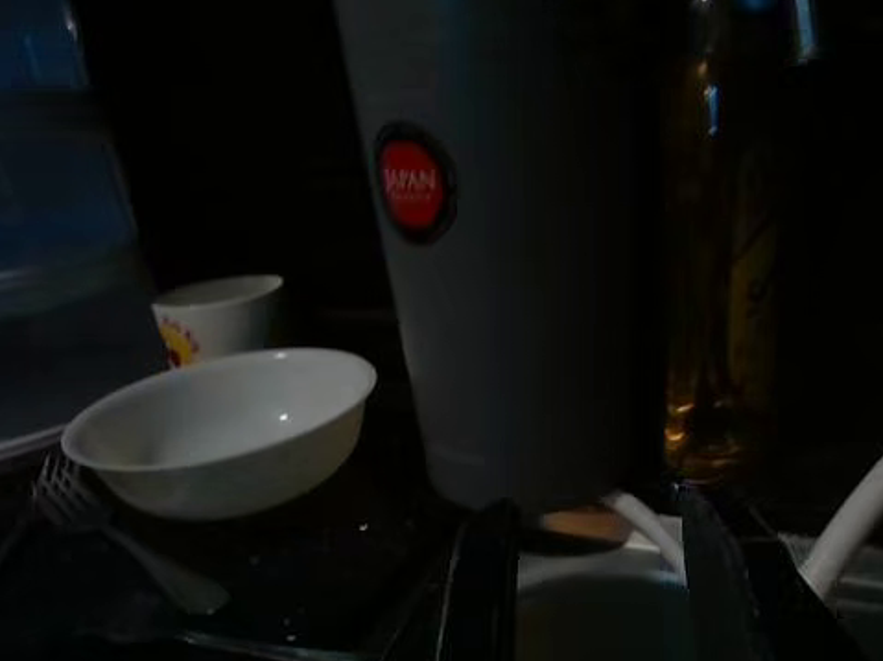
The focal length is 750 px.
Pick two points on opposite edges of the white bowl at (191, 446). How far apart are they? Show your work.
Real size ≈ 12.4 cm
Edge pixels: (94, 469), (361, 406)
Size in pixels = √((361 - 94)² + (469 - 406)²) = 274 px
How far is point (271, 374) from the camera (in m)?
0.453
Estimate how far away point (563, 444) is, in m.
0.346
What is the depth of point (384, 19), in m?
0.289
